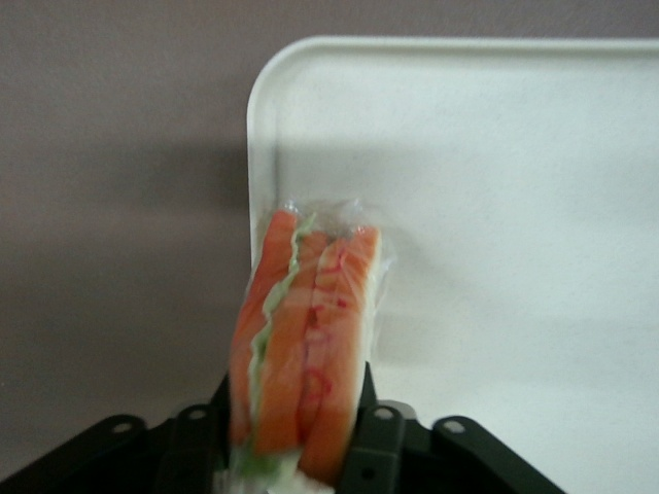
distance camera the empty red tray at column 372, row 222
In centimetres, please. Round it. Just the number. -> No empty red tray visible
